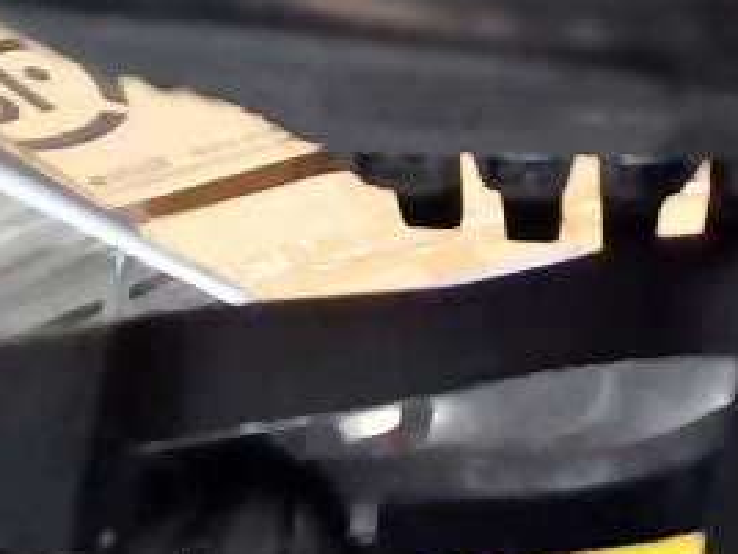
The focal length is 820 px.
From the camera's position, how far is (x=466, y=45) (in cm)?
5.8

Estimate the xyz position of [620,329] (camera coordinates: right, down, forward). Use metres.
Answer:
(0.039, 0.008, 0.124)

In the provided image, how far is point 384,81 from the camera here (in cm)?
6.4

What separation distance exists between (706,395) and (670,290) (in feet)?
0.101

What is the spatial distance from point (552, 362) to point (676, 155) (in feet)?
0.194

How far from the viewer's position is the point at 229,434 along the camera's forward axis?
0.134m

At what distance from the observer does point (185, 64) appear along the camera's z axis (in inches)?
2.61

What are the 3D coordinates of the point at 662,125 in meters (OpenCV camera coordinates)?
(0.024, -0.013, 0.066)

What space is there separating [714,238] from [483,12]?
80mm

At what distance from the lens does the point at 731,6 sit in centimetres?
5.1

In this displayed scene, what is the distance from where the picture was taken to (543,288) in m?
0.128

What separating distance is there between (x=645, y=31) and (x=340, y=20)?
0.021 meters

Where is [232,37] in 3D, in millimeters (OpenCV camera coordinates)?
(-9, -17, 62)

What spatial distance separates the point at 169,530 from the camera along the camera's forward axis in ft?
0.469

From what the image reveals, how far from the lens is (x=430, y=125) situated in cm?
7.2

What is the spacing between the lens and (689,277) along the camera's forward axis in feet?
0.398
